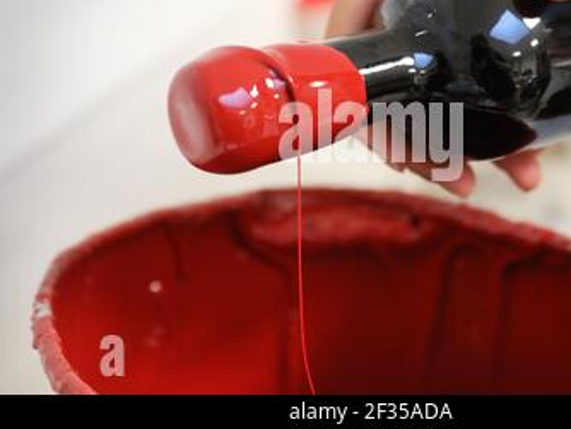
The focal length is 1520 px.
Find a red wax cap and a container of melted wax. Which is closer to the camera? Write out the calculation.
Red wax cap: pixel (257, 103), depth ≈ 47.3 cm
Container of melted wax: pixel (356, 303), depth ≈ 65.9 cm
Depths: 47.3 < 65.9
Closer to the camera: red wax cap
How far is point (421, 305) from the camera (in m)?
0.65
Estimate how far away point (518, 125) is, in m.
0.56
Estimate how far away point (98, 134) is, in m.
0.72
